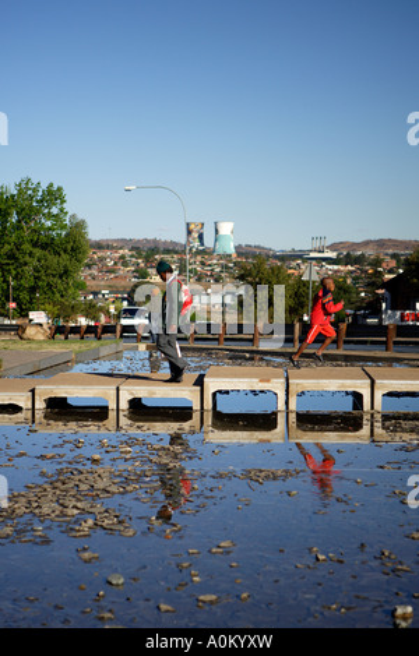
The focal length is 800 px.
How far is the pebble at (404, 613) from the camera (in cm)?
469.9
